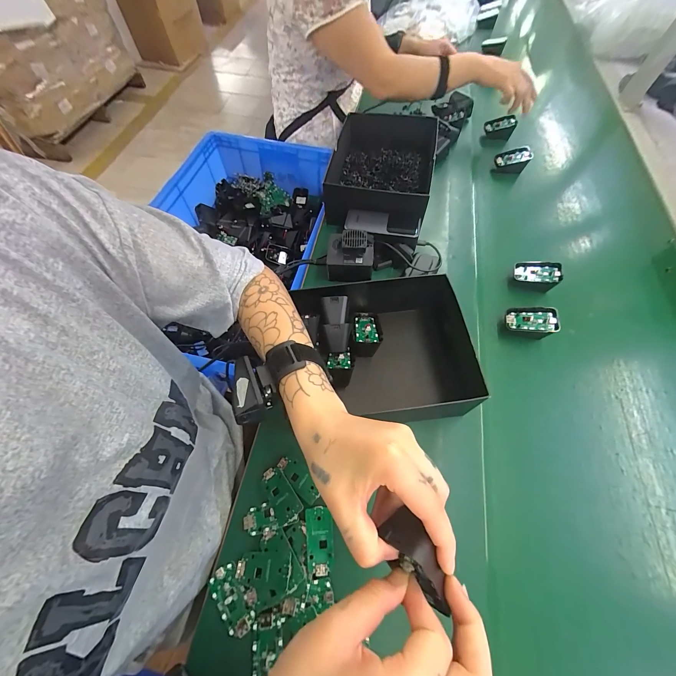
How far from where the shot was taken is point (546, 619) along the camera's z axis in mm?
338

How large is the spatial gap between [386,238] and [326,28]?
496 millimetres

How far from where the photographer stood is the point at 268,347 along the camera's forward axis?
0.957 ft

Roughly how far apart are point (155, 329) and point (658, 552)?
23.55 inches

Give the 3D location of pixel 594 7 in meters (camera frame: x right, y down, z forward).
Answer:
(0.959, -1.235, 1.073)

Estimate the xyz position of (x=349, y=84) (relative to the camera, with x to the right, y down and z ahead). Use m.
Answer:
(0.031, -0.685, 0.777)

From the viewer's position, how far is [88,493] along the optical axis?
0.601 ft

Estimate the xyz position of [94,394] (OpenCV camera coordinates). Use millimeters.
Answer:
(-151, 35, 178)

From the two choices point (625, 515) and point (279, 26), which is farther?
point (279, 26)

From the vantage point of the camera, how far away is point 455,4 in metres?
0.978

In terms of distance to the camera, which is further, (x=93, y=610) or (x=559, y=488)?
(x=559, y=488)

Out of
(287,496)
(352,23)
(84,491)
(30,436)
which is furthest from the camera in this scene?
(352,23)

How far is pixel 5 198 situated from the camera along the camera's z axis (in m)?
0.154

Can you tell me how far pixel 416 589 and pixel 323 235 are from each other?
21.79 inches

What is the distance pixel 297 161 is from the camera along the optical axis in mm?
787

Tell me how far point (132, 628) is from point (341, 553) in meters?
0.194

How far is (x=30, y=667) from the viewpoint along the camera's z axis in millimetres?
152

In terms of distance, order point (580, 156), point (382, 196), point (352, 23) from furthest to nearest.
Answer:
point (580, 156) → point (352, 23) → point (382, 196)

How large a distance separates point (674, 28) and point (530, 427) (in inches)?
40.06

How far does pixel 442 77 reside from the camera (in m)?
0.619

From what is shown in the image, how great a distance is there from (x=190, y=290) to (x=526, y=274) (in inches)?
20.74

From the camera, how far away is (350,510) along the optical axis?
19.9 centimetres
